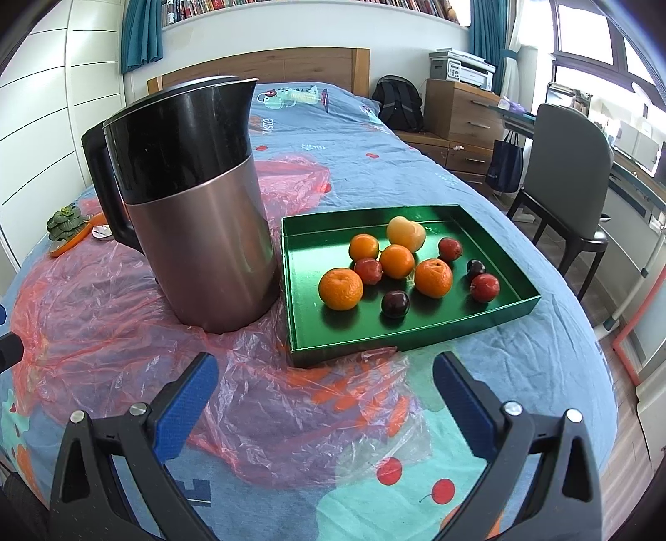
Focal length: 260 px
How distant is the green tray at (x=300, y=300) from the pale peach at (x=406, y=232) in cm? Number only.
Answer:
15.7
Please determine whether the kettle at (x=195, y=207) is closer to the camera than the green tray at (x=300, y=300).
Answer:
yes
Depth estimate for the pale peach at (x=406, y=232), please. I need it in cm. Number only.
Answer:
31.1
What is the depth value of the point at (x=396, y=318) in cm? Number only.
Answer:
25.9
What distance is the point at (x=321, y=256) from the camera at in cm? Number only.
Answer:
33.5
